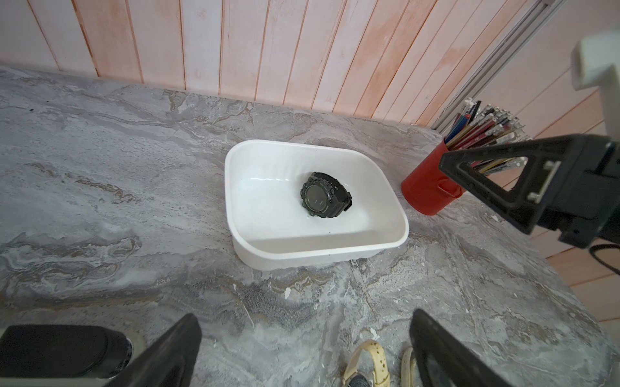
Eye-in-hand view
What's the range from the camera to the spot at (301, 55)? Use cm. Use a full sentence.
Seen from the camera, the spot at (301, 55) lies at a depth of 44.3cm.

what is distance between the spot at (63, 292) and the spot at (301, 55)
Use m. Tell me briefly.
Straight-line distance, the spot at (63, 292) to the spot at (301, 55): 0.480m.

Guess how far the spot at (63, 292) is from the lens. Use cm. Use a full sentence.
The z-distance from the camera to the spot at (63, 292) is 19.5cm.

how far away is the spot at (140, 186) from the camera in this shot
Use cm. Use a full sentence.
The range from the camera to the spot at (140, 186) is 27.5cm.

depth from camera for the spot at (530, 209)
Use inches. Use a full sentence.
The distance between the lens and the spot at (530, 209) is 5.9in.

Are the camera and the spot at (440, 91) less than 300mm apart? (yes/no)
No

